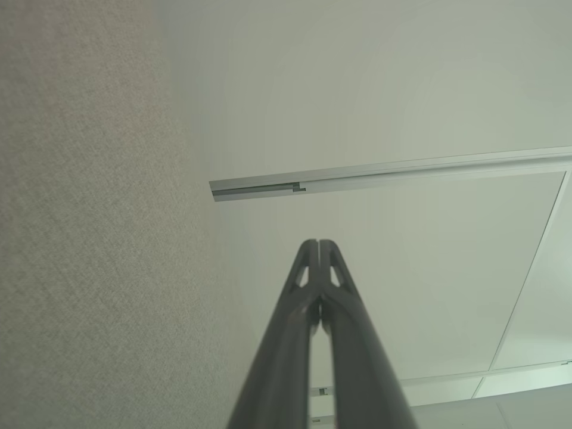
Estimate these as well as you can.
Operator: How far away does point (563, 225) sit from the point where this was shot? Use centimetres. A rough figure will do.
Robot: 52 centimeters
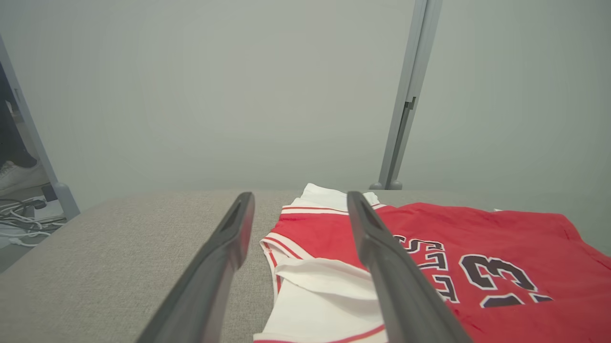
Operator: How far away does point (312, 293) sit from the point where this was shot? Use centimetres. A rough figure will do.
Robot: 21 centimeters
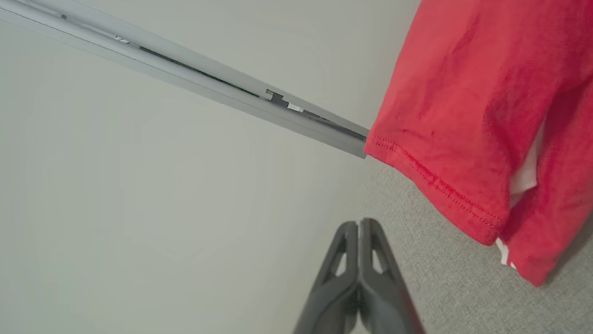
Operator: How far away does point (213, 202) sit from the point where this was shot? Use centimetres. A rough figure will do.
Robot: 88 centimeters
